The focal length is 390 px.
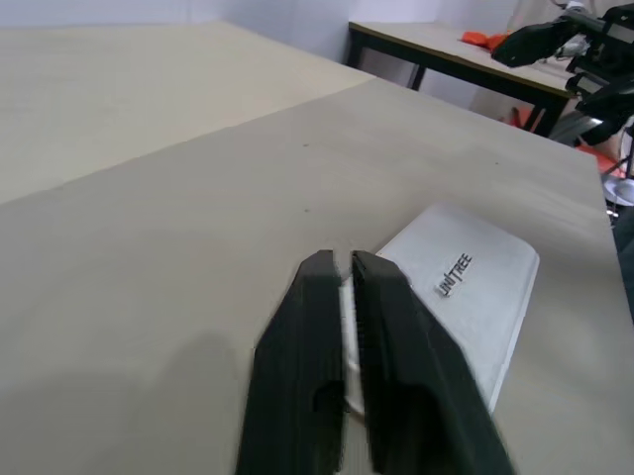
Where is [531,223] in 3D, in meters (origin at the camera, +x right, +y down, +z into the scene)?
(0.202, -0.016, 0.357)

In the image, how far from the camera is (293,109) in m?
0.464

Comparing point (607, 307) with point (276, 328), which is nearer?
point (276, 328)

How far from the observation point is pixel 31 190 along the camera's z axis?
23.6cm

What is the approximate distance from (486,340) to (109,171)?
26.2 centimetres

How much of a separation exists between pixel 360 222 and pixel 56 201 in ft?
0.634

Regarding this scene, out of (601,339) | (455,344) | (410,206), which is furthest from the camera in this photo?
(410,206)

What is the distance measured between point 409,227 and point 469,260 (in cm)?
4.5

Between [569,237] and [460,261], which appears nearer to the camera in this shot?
[460,261]

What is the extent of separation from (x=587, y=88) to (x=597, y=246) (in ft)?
0.502

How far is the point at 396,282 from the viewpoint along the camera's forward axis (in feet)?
0.257

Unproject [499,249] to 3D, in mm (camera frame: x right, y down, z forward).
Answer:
(136, 7, 283)

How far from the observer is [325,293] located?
0.075m

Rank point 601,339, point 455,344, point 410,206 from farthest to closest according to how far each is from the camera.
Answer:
point 410,206 → point 601,339 → point 455,344

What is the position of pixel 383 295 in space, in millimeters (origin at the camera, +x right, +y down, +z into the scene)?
(13, 11, 74)

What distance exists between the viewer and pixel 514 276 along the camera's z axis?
25.8 centimetres

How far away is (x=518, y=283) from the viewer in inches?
9.94

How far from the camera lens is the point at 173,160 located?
0.301m

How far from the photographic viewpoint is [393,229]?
285 millimetres

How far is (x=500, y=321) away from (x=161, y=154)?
26.5cm

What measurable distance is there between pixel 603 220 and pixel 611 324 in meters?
0.210

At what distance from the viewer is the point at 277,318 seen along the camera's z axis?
0.071m

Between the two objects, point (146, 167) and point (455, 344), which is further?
point (146, 167)
